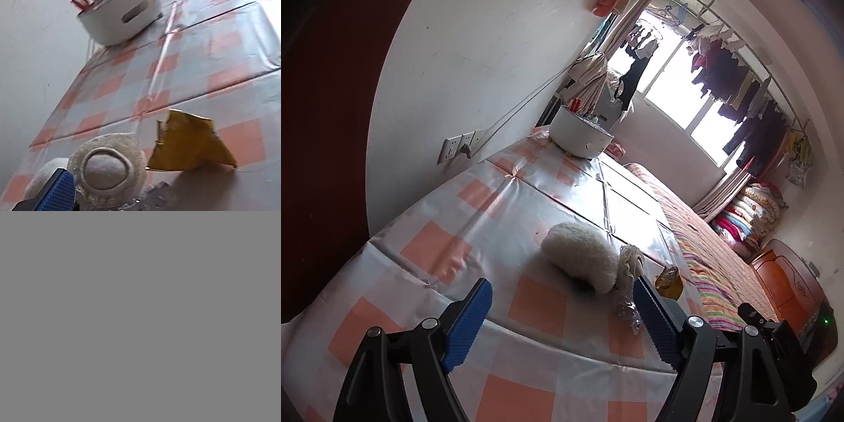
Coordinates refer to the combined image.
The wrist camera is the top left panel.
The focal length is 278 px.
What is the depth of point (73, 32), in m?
0.98
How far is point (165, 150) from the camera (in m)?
0.22
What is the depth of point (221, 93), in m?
0.32
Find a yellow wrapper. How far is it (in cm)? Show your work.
Position in the image: (189, 145)
Opposite edges: (191, 114), (191, 169)
Span in pixels = 169 − 114 = 55 px
Real span ≈ 4.7 cm
Distance from the camera = focal length × real span ÷ span in pixels = 278 × 4.7 ÷ 55 = 23.8 cm
